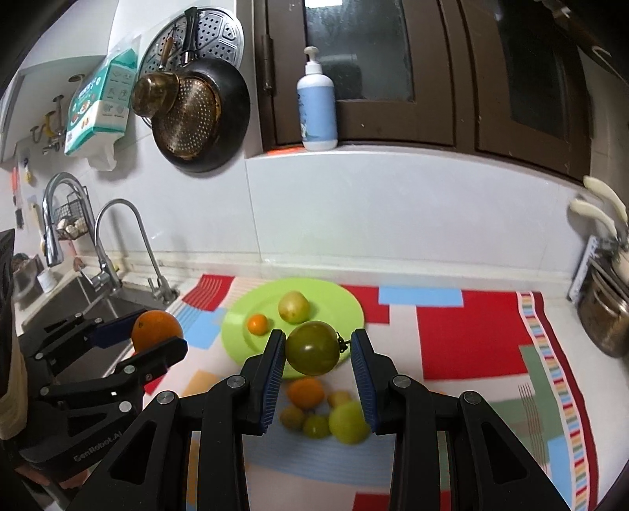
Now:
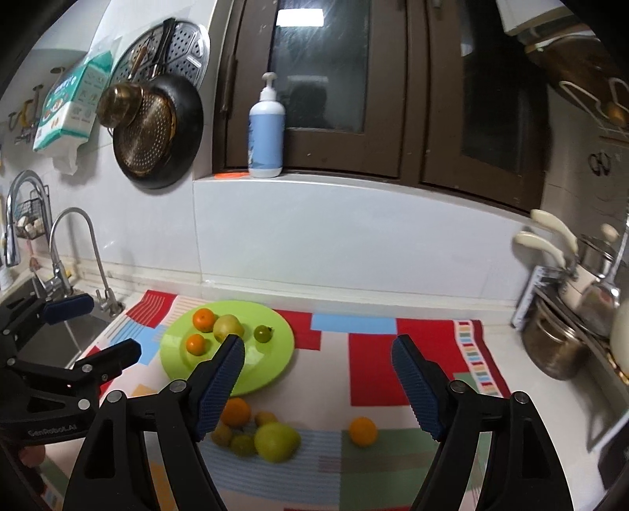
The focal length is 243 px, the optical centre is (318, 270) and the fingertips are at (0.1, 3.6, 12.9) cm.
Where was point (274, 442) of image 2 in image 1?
[348, 422]
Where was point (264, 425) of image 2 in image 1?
[338, 406]
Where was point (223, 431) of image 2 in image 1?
[294, 414]
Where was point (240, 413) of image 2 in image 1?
[312, 395]
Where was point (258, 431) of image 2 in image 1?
[331, 412]
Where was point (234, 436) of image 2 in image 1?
[306, 419]
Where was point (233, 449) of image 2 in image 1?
[306, 432]
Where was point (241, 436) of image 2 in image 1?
[314, 418]
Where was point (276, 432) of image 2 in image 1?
[350, 412]
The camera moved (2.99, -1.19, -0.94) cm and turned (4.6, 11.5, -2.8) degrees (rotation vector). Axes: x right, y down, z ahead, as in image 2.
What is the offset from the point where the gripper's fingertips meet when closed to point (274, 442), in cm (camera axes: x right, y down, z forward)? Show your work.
In image 1: (348, 422)
Lens distortion: too large to triangulate
Depth by eye ≈ 19.2 cm
Right of the camera ≈ -4.3 cm
Down from the camera ≈ 16.9 cm
Offset = (right, down, depth) - fingertips = (-4.3, 16.9, 19.2) - (0.1, 3.6, 12.9) = (-4.4, 13.3, 6.3) cm
If I closed now, would that point be between the fingertips? no
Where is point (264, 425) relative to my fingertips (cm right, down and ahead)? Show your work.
In image 1: (338, 406)
Lens distortion: too large to triangulate
Depth by eye ≈ 21.0 cm
Right of the camera ≈ -5.6 cm
Down from the camera ≈ 16.2 cm
Offset = (right, down, depth) - fingertips = (-5.6, 16.2, 21.0) - (0.1, 3.6, 12.9) = (-5.7, 12.6, 8.1) cm
If I closed now, would that point be between the fingertips? no
